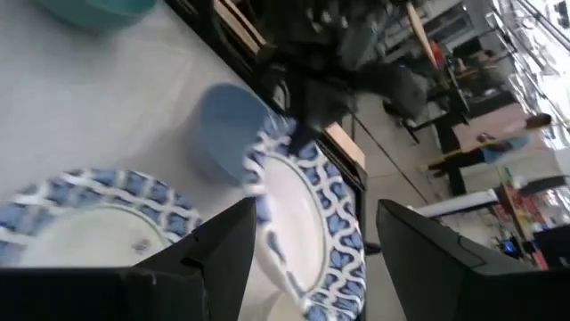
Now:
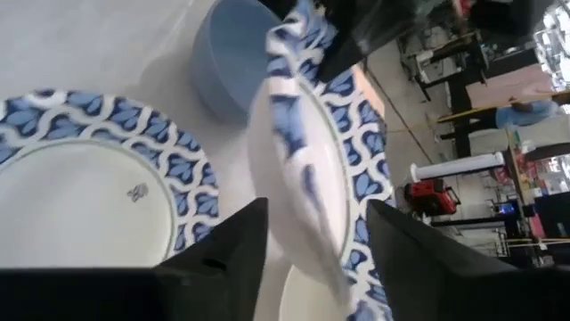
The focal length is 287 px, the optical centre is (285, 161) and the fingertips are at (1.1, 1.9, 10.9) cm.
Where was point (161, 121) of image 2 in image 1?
[162, 187]
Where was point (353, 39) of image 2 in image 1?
[308, 126]
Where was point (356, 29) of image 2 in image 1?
[309, 120]
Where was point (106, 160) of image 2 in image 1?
[118, 220]
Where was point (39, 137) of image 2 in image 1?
[72, 206]
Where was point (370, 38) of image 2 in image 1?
[322, 122]
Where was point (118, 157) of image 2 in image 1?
[128, 217]
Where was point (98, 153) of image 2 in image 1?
[113, 215]
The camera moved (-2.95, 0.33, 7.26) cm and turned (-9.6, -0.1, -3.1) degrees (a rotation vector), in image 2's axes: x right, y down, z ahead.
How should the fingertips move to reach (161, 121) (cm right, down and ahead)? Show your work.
In image 1: (162, 187)
Lens distortion: small, but the parallax is too slight for a reliable depth
Estimated depth ≈ 25.7 cm
Right of the camera = (x - centre x) × depth / focal length = (161 - 285) × 25.7 / 287 = -11.1 cm
Down from the camera = (y - centre y) × depth / focal length = (121 - 161) × 25.7 / 287 = -3.6 cm
From the fingertips = (right, down, depth) - fingertips = (-11.1, -3.6, 25.7) - (1.1, 1.9, 10.9) = (-12.2, -5.5, 14.8) cm
Between the fingers? no
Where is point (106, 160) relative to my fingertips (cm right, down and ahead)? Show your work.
In image 1: (118, 220)
Lens distortion: small
Corrected for the turn = (118, 220) rotated by (9.6, 0.1, 3.1) degrees = (120, 162)
Disparity in x = 120 - 106 = 14 px
Pixels from centre = 120 - 285 = -165 px
Depth = (focal length × move right - pixels from centre × move ahead) / disparity = (287 × (-2.95) - (-165) × 7.26) / 14 = (-846.65 - (-1197.9)) / 14 = 351.25 / 14 = 25.1 cm
Right of the camera ≈ -15.8 cm
Down from the camera ≈ -0.1 cm
From the fingertips = (right, down, depth) - fingertips = (-15.8, -0.1, 25.1) - (1.1, 1.9, 10.9) = (-16.9, -2.0, 14.2) cm
Between the fingers? no
